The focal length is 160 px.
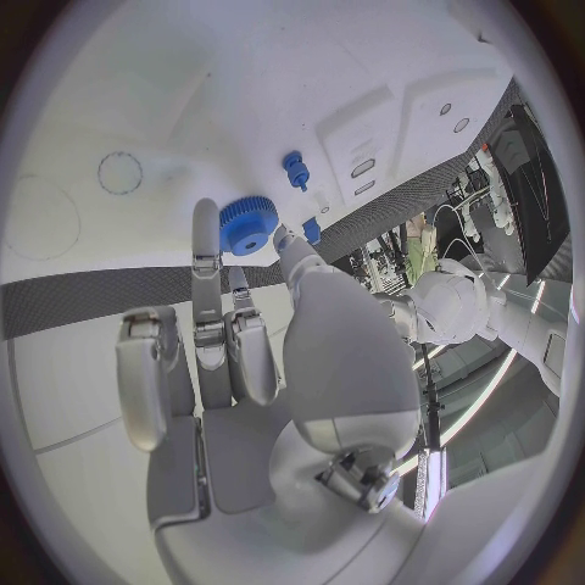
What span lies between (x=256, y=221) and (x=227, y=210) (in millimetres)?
25

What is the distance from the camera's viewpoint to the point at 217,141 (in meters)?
0.068

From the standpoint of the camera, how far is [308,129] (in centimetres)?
8.2

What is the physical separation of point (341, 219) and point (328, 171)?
5.73 inches

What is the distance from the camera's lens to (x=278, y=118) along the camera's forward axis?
2.73 inches

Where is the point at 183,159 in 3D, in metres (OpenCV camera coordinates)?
(-0.054, -0.056, 0.066)

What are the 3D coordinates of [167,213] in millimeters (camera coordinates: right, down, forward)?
(-82, -44, 92)

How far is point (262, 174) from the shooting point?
0.344 ft

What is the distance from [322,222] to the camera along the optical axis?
0.227m

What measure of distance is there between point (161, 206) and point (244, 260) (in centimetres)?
15.2

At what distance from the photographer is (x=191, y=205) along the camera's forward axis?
0.099 meters

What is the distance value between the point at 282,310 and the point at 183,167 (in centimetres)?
134.4

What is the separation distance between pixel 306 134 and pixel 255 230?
0.071 metres

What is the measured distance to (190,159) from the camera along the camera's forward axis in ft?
0.224

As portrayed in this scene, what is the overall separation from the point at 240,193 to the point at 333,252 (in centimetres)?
39.9

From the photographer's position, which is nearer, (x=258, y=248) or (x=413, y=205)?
(x=258, y=248)

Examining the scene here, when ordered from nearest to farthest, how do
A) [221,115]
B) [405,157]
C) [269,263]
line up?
[221,115] → [405,157] → [269,263]

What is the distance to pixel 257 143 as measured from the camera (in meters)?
0.080

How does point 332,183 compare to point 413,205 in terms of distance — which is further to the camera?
point 413,205

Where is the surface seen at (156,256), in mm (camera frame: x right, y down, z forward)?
(-120, -27, 124)

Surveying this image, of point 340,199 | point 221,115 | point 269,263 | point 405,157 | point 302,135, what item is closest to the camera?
point 221,115

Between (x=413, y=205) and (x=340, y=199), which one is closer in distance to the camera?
(x=340, y=199)

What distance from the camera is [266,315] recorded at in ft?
4.324
